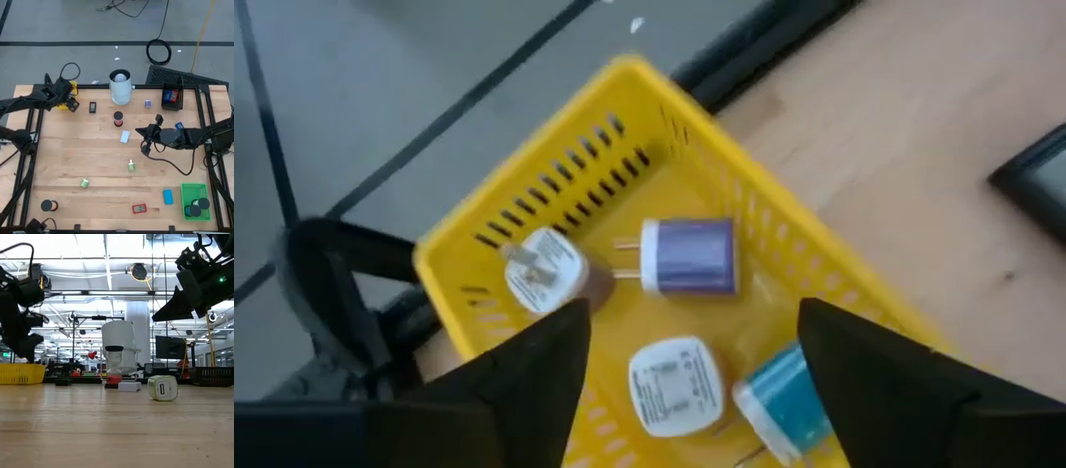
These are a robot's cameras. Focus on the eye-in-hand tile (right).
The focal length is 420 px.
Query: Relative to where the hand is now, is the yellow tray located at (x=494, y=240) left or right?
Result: Left.
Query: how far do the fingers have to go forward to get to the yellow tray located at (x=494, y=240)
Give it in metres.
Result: Roughly 0.056 m.
